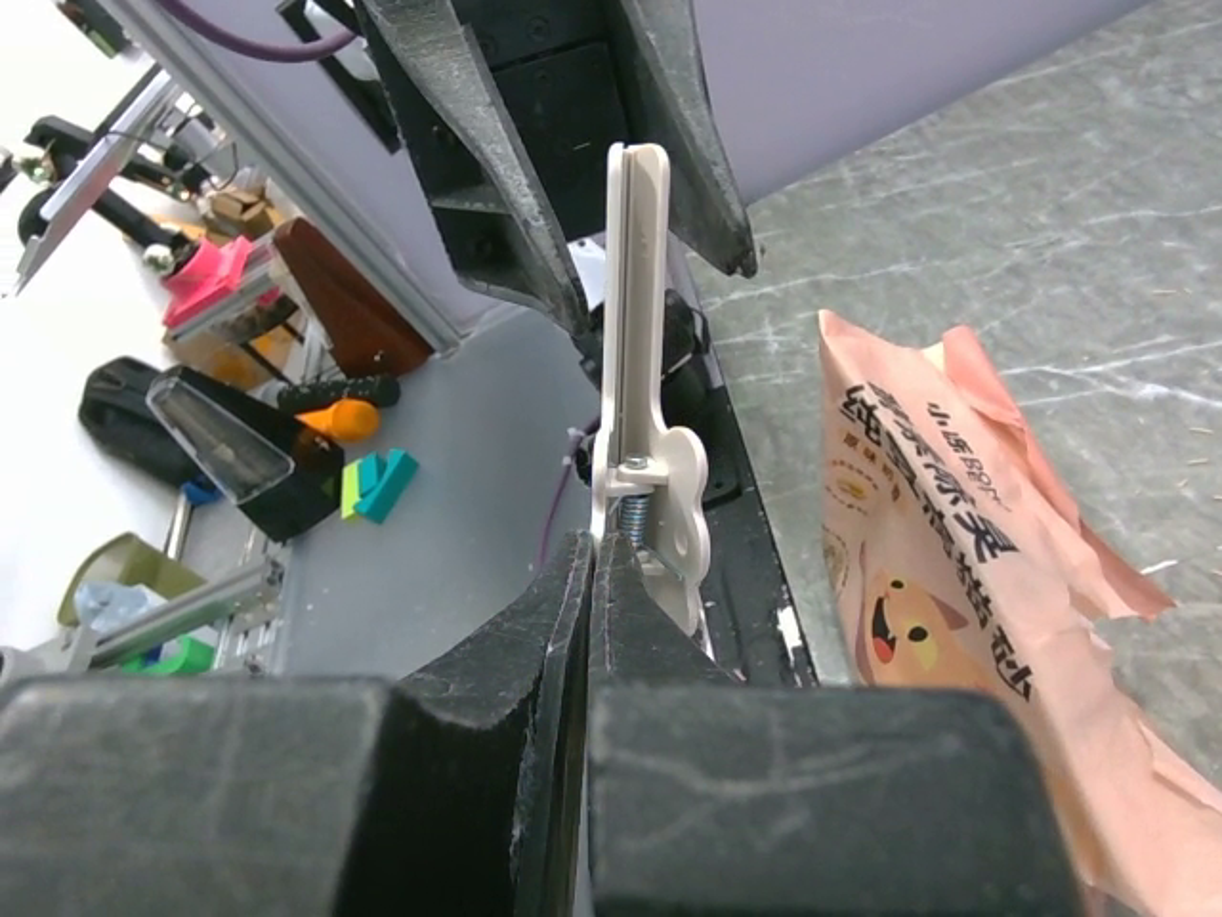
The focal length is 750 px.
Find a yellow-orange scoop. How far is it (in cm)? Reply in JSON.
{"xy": [350, 421], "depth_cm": 84.0}
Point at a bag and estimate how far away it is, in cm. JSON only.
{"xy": [974, 581], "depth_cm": 29.2}
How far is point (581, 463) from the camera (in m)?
0.666
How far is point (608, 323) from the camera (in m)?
0.152
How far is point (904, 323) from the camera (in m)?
0.606
